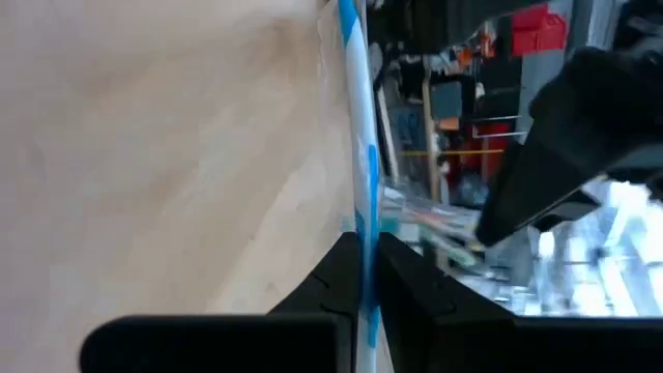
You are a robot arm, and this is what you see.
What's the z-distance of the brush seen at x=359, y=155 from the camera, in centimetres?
10.1 centimetres.
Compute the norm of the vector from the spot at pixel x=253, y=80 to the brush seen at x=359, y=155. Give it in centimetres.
19.5 centimetres.
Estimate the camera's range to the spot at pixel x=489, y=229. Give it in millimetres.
172 millimetres.
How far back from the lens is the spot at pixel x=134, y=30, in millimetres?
170 millimetres.
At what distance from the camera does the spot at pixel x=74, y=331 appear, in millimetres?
145 millimetres.
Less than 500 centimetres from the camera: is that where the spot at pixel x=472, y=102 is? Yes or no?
Yes.
